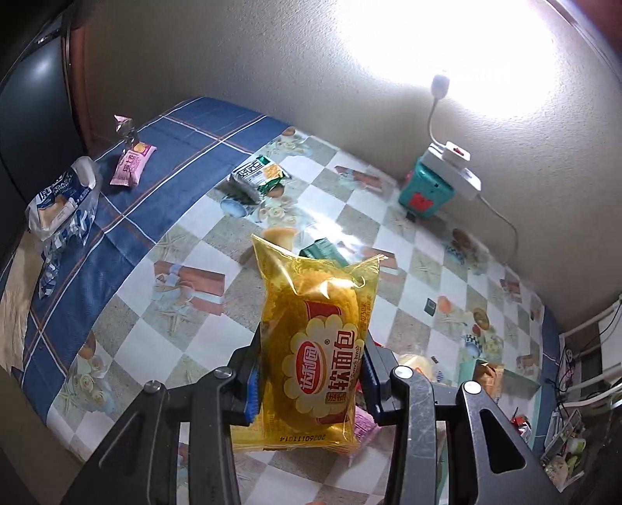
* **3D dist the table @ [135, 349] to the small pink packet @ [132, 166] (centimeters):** 26.5
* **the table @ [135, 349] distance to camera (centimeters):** 19.6
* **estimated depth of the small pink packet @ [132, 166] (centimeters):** 26.7
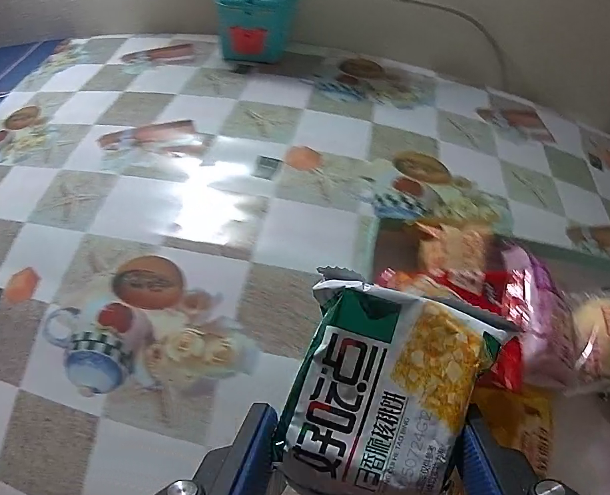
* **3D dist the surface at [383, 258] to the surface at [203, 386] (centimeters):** 14.2
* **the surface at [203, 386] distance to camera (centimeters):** 22.0
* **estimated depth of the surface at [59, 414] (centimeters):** 19.9
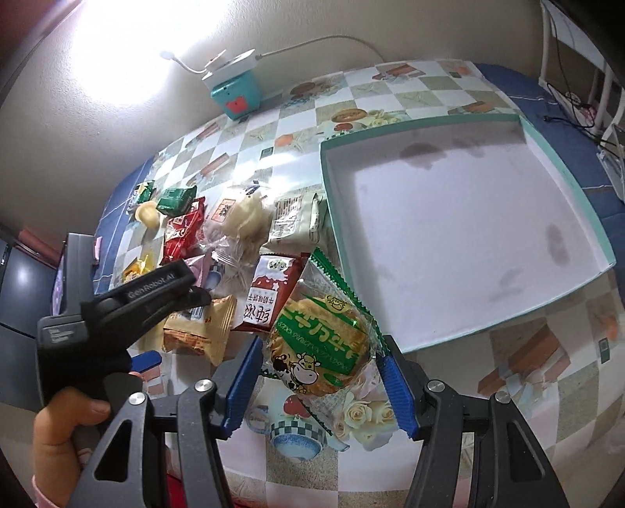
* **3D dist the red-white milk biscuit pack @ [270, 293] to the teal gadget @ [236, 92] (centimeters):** 40.6
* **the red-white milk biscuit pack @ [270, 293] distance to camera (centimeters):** 20.1
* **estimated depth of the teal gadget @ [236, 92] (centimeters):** 34.2
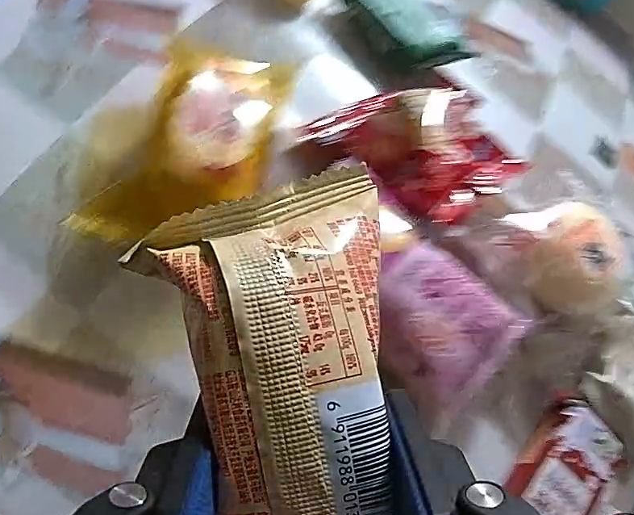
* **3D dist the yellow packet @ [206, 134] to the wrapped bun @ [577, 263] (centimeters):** 16.7
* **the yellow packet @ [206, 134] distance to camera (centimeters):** 17.5
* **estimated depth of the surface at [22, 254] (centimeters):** 17.9
